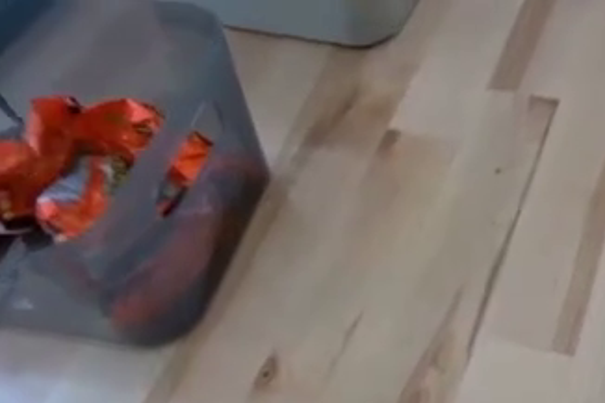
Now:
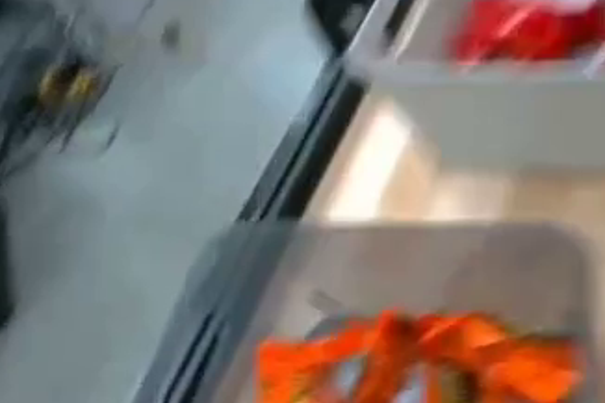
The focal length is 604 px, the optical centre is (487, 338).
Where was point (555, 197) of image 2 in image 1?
[262, 51]
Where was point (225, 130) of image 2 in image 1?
hidden
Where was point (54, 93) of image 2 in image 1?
out of view
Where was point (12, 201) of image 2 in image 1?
out of view
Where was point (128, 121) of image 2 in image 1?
out of view
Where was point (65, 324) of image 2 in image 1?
out of view
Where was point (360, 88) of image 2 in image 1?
out of view
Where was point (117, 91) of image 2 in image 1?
out of view
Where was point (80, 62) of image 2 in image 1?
out of view
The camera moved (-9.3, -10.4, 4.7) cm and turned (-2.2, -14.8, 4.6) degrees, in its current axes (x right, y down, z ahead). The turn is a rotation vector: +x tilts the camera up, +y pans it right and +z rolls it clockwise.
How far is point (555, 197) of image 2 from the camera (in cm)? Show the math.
In image 1: (262, 51)
Lens distortion: small
With the camera's turn undone = (262, 51) rotated by (2.2, 14.8, -4.6) degrees = (403, 54)
Disparity in x = 403 - 555 = -152 px
Pixels from centre = 403 - 487 = -84 px
Depth = (focal length * move right - pixels from centre * move ahead) / disparity = (604 * (-9.3) - (-84) * 4.7) / (-152) = (-5617.2 - (-394.8)) / (-152) = -5222.4 / (-152) = 34.4 cm
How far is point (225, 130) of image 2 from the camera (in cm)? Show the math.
In image 1: hidden, so can't triangulate
Depth ≈ 200.7 cm
